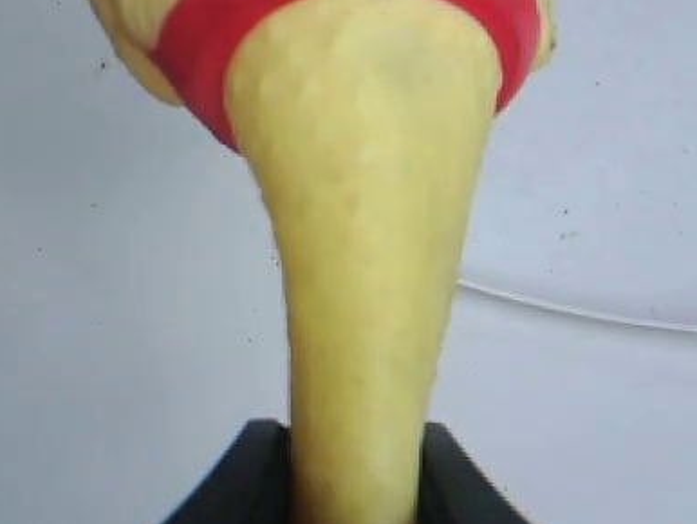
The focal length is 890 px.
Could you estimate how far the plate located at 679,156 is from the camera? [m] 0.405 m from the camera.
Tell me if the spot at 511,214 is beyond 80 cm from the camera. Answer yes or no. No.
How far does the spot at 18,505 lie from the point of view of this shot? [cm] Its depth is about 36.5 cm.
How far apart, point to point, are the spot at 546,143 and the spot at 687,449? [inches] It's about 5.9 in.
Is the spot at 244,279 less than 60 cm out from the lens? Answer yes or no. Yes.
